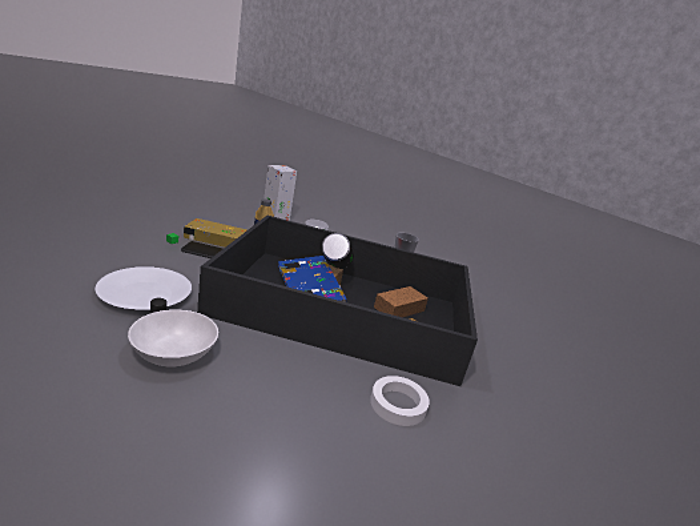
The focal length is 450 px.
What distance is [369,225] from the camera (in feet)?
5.930

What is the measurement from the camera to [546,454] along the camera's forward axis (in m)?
0.830

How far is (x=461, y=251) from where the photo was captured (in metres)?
1.749

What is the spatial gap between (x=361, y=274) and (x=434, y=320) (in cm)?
26.4

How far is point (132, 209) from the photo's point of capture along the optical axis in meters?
1.490

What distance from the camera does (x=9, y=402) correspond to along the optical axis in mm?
717

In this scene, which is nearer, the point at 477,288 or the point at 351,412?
the point at 351,412

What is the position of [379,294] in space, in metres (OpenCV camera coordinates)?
(0.078, 0.083, 1.182)

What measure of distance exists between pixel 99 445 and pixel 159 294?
0.435 meters

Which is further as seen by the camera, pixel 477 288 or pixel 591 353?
pixel 477 288

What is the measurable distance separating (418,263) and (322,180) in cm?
114.1

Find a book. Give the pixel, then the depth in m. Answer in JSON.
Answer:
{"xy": [312, 277], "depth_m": 1.178}

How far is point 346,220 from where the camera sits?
1.812 meters

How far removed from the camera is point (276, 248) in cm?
136.4

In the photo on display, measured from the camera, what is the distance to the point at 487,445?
82.4cm

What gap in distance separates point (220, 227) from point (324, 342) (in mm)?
607

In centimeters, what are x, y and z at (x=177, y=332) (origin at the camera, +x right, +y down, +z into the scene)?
(-34.8, 14.0, 93.1)

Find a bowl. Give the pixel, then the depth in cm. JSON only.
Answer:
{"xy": [173, 337], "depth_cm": 92.5}

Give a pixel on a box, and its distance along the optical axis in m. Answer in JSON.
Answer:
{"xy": [212, 232], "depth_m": 1.357}
